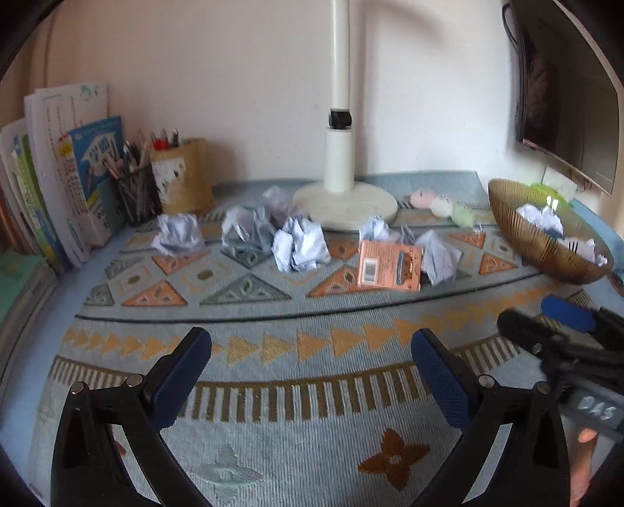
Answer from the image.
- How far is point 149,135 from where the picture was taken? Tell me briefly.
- Close to 327 mm.
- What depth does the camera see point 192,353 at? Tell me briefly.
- 84 mm or so.
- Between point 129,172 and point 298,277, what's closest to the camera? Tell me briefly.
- It looks like point 298,277 is nearer.
